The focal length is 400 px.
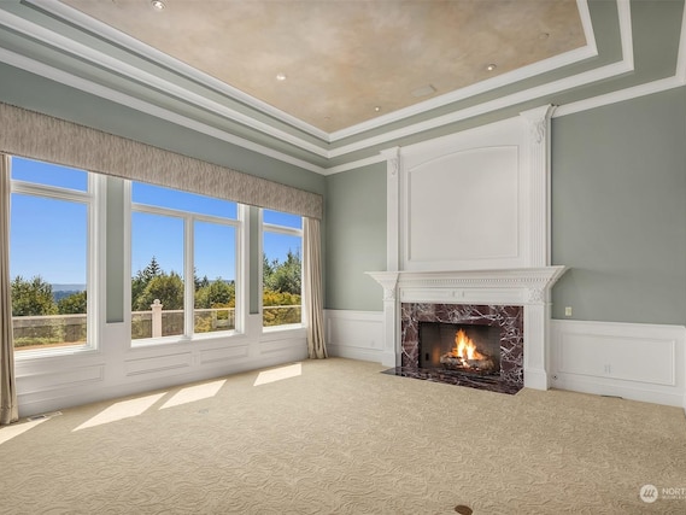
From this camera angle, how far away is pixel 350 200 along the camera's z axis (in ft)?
23.0

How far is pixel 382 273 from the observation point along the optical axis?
6.26m

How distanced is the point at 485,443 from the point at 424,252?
322 cm

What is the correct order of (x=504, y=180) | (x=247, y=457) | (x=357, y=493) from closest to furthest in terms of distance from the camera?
(x=357, y=493) < (x=247, y=457) < (x=504, y=180)

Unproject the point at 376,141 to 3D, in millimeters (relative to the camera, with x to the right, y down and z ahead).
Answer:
(522, -1782, 6194)

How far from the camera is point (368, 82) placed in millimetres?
4624

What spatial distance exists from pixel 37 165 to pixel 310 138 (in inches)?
135

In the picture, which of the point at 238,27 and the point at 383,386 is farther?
the point at 383,386

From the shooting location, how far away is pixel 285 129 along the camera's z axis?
5.79 m

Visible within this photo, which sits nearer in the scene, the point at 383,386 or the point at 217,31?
the point at 217,31

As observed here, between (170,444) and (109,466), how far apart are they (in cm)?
47

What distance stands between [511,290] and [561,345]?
858mm

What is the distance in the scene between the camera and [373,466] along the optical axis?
2.88m

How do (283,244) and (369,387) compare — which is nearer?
(369,387)

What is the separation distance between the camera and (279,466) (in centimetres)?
288

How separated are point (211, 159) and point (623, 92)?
200 inches

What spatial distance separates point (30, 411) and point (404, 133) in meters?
5.50

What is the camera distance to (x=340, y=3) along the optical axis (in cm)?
333

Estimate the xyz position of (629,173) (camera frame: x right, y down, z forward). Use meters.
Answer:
(3.20, -0.94, 4.48)

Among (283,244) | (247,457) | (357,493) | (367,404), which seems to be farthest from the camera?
(283,244)

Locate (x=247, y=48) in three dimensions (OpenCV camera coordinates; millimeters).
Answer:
(-930, -2042, 3943)

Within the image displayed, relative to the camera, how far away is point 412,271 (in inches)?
238

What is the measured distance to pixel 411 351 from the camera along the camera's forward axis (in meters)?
6.09
